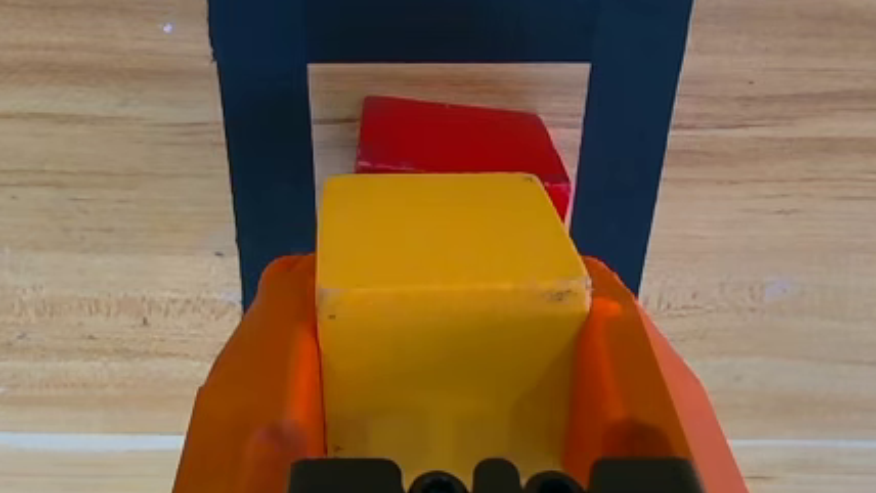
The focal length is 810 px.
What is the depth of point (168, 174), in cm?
18.9
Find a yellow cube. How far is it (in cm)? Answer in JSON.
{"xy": [447, 316], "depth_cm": 11.8}
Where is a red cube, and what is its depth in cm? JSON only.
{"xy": [461, 152], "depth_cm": 16.3}
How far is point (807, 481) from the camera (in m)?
0.238
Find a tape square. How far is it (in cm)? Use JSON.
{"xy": [447, 19], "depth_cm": 17.1}
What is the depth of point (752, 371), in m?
0.217
